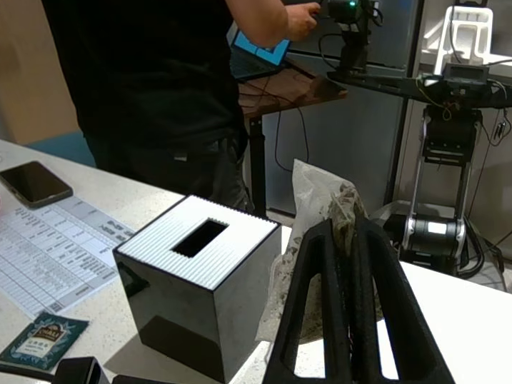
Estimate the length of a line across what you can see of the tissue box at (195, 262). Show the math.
Real span ≈ 19.4 cm
Edges: (166, 354), (215, 203)
Span in the image = √((215 − 166)² + (354 − 203)²) = 159 px
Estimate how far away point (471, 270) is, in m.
1.552
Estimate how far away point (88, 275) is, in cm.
68.5
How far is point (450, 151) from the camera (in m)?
1.336
